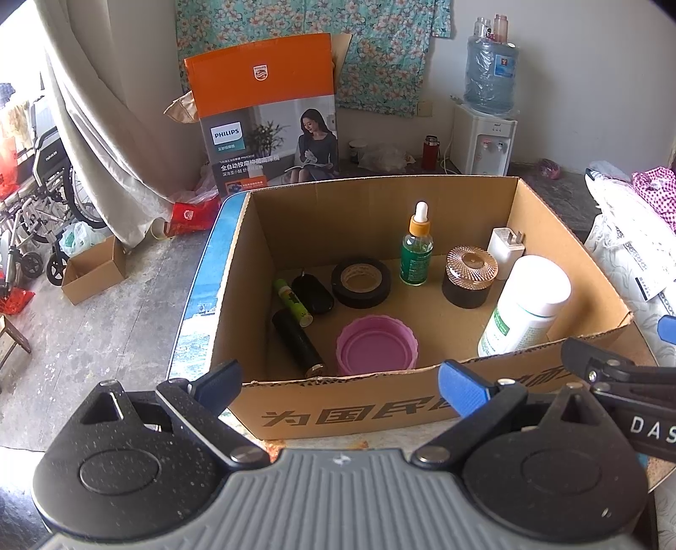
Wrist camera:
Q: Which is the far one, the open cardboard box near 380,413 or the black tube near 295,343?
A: the black tube
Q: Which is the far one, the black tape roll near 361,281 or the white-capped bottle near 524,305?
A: the black tape roll
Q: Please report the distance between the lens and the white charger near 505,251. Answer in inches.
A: around 13.5 inches
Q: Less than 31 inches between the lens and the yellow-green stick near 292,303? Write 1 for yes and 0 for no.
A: 1
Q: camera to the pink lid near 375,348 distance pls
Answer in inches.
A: around 12.1 inches
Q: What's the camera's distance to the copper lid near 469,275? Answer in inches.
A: around 12.5 inches
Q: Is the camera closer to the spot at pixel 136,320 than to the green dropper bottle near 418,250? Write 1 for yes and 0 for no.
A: 0
